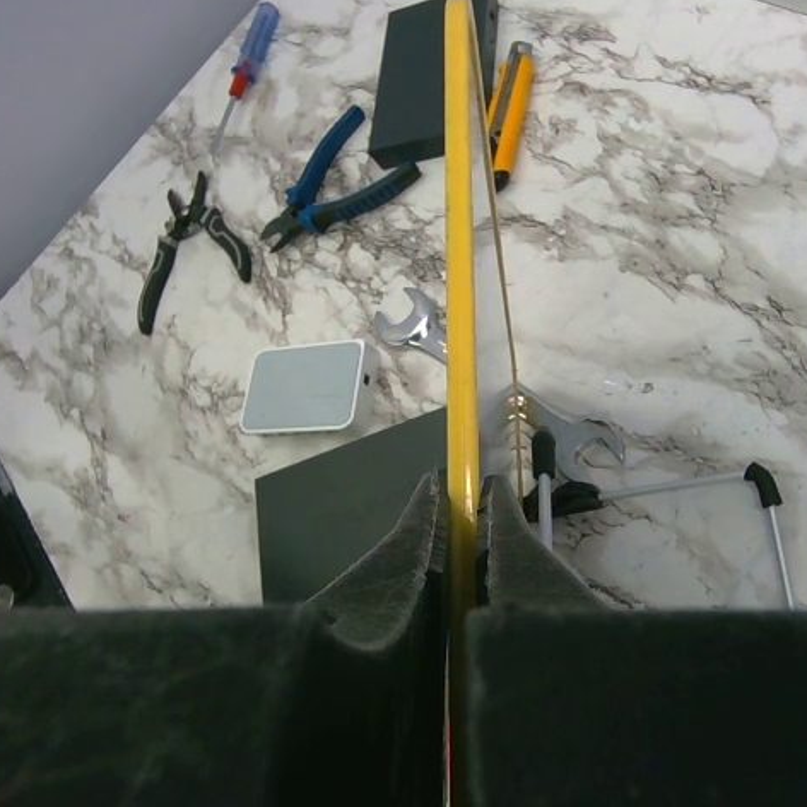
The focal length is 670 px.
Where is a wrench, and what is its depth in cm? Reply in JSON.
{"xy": [419, 332], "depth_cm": 49.5}
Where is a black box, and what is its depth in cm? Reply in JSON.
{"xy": [407, 118], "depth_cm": 55.1}
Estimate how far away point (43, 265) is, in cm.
72.3
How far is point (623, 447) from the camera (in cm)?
41.6
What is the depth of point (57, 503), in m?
0.589
